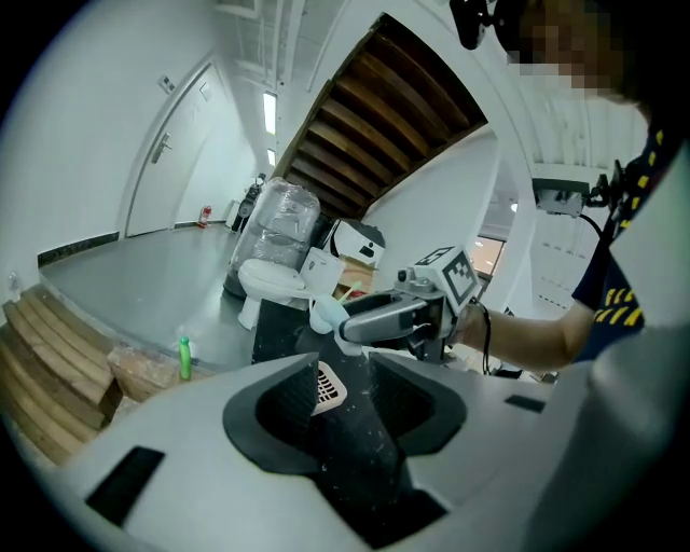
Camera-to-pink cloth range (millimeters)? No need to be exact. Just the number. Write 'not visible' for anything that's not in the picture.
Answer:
not visible
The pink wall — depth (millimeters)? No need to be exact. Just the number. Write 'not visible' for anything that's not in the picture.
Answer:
not visible
Give the pixel coordinates of the soap dish. Write 'not visible' for anything that's not in the picture.
Answer:
327,385
